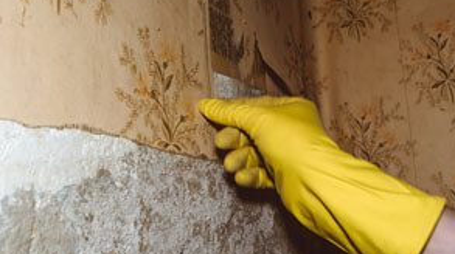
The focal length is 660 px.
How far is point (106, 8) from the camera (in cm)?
53.6
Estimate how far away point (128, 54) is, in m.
0.55
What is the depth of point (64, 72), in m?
0.49
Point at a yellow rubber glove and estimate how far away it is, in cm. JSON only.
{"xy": [323, 180], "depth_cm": 60.7}
